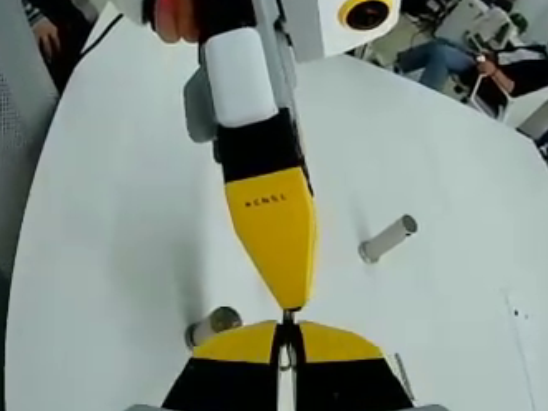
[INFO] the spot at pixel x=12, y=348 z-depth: 17.5cm
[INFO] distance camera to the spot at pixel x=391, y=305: 32.8cm
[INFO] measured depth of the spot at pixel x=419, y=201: 43.7cm
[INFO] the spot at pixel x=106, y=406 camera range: 18.7cm
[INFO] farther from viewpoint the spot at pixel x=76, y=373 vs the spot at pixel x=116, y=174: the spot at pixel x=116, y=174
